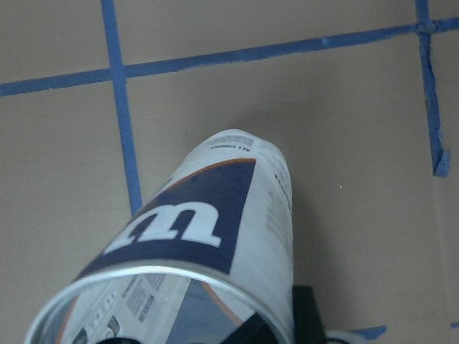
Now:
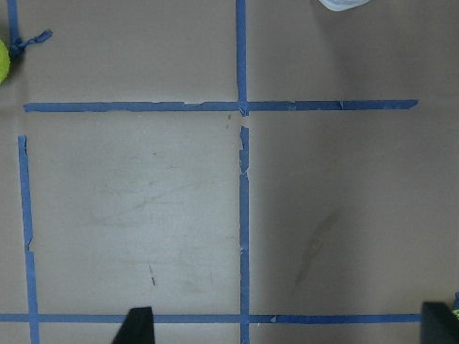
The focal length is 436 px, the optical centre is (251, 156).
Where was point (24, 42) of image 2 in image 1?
out of view
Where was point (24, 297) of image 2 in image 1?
out of view
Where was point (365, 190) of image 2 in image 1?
out of view
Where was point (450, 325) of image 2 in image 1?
on the gripper
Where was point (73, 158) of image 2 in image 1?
out of view
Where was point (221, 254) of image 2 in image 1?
out of view
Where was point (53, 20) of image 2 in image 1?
out of view
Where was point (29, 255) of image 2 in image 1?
out of view
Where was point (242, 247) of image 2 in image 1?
out of view
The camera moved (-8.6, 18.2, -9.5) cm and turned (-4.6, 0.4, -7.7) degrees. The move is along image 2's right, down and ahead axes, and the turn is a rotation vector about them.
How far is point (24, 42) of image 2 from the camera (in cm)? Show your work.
Match in image 1: out of view, so can't triangulate
Depth by eye ≈ 45.9 cm
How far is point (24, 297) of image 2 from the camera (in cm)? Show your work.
Match in image 1: out of view, so can't triangulate
Depth by eye ≈ 49.6 cm
